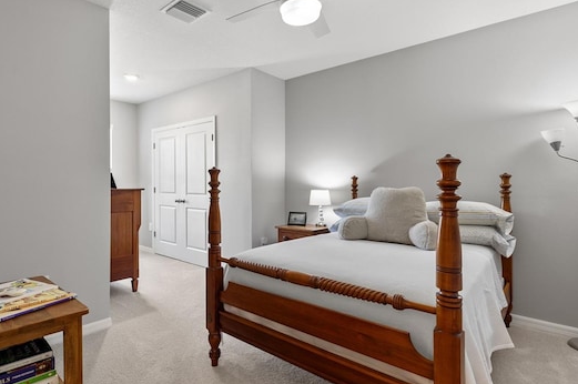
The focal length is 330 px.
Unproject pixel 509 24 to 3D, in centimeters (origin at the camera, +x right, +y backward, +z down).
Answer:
(187, -296, -143)

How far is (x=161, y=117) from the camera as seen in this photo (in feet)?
16.9

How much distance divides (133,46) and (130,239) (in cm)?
200

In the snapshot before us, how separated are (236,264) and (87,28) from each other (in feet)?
7.08

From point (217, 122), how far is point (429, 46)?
2.58m

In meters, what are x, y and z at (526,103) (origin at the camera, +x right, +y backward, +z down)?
(1.95, -2.89, -0.73)

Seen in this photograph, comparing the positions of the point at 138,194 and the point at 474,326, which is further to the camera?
the point at 138,194

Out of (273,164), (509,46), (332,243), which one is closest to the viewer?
(332,243)

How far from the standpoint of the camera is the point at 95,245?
251 cm

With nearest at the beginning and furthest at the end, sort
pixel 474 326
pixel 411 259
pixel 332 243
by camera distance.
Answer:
pixel 474 326 < pixel 411 259 < pixel 332 243

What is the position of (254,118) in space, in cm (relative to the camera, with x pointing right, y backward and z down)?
(-44, -402, -91)

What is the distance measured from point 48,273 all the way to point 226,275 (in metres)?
1.34

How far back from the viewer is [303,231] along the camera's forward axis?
3.65 metres

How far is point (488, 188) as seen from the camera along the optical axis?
304 centimetres

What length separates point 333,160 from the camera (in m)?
4.01

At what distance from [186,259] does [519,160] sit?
4.08 m

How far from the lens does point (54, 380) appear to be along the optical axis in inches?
45.6

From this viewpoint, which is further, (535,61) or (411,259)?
(535,61)

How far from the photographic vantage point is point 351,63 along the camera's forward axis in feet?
12.7

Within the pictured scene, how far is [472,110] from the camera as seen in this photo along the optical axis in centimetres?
314

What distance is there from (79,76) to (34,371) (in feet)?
6.92

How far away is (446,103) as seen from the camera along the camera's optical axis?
3.27 meters

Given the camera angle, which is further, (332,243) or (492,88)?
(492,88)
